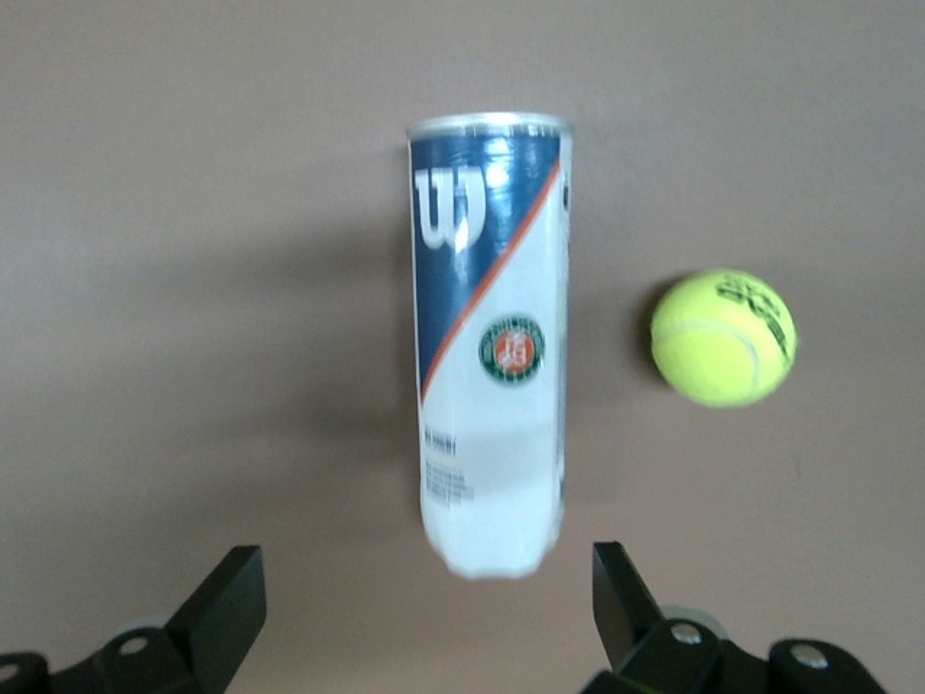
- the tennis ball seen at (x=724, y=333) L/R of the gripper: Right.
- fingertip distance (the can seen at (x=489, y=172)): 140 mm.
- axial distance tip to the tennis ball seen at (x=724, y=333): 94 mm.
- Wrist image vertical direction from the gripper's centerline for the tennis ball seen at (x=724, y=333): Up.
